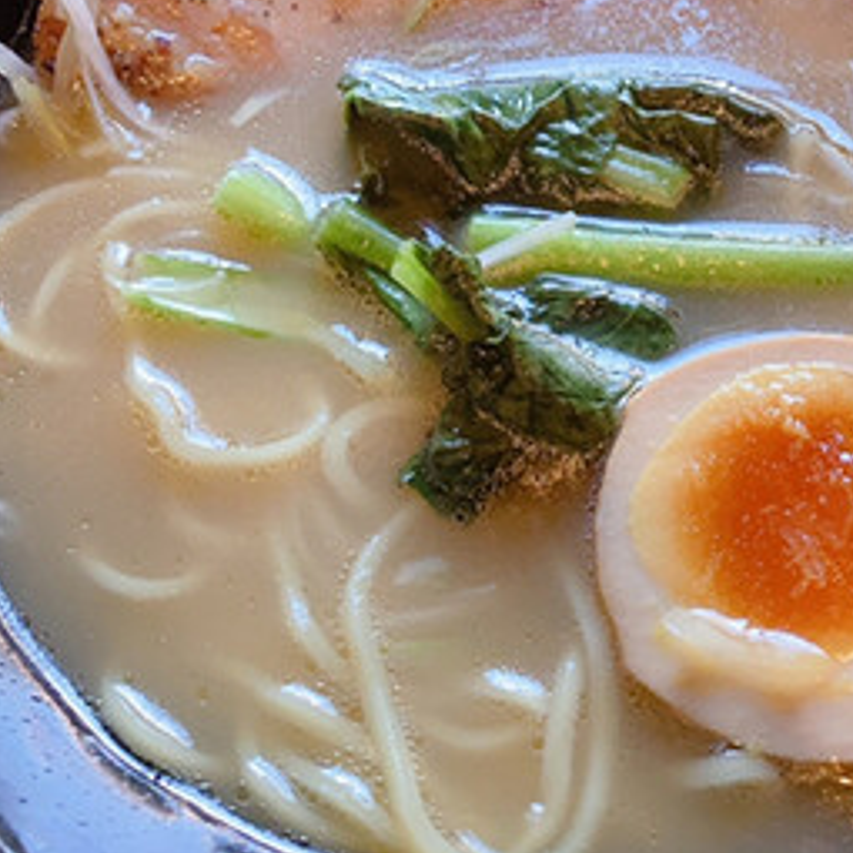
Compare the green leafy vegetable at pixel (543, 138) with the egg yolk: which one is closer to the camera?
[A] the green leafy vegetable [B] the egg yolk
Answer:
B
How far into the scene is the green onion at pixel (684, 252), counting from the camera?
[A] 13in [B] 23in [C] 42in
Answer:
A
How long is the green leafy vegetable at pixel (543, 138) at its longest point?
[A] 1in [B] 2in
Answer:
B
